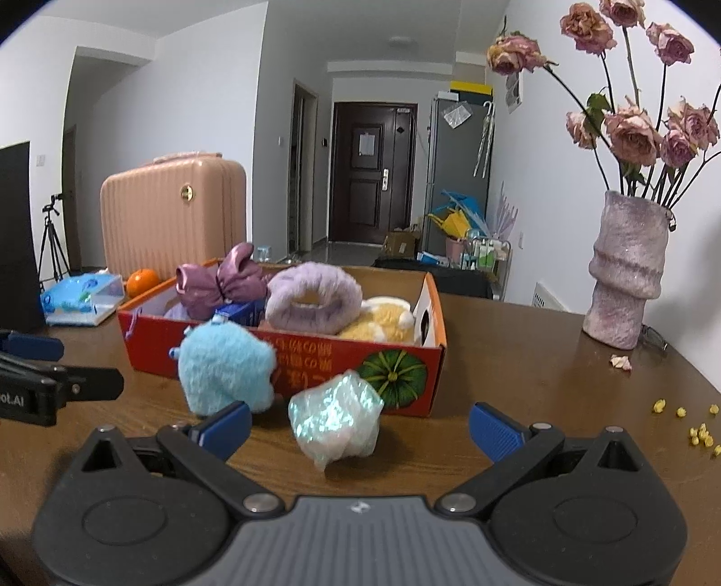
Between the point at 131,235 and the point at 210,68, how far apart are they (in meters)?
2.826

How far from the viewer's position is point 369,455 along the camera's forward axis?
24.0 cm

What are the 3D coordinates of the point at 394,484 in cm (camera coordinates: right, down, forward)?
(2.3, 11.1, 21.5)

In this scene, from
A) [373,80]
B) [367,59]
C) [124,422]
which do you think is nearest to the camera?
[124,422]

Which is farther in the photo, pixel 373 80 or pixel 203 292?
pixel 373 80

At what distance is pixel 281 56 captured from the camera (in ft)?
7.826

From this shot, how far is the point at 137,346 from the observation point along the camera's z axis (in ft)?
0.970

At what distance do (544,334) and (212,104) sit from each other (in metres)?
3.121

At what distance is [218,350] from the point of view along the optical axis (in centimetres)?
23.6

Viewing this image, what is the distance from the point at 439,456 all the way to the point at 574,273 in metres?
1.062

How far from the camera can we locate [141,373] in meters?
0.310

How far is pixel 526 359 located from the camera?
390 mm

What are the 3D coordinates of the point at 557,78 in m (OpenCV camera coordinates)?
(0.246, -0.312, 0.280)

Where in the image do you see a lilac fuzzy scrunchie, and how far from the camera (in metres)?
[313, 298], 0.327 metres

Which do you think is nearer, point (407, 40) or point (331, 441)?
point (331, 441)

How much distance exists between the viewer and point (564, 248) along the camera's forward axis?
1.100 m

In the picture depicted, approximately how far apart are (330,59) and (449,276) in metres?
4.154

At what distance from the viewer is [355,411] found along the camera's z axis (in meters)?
0.211

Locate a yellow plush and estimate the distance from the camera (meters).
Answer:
[383,322], 0.337 meters
